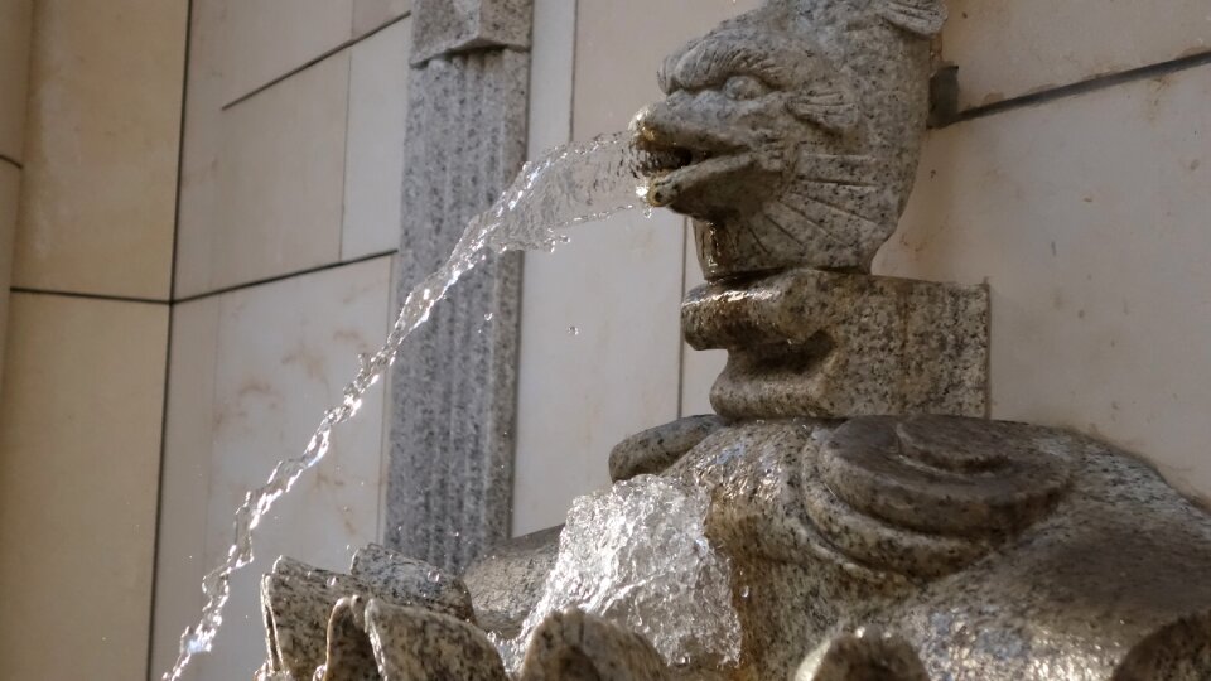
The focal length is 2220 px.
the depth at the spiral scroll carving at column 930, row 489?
Estimated at 203.8 centimetres.

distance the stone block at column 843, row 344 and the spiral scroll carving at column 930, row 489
They're about 29.3 centimetres apart.

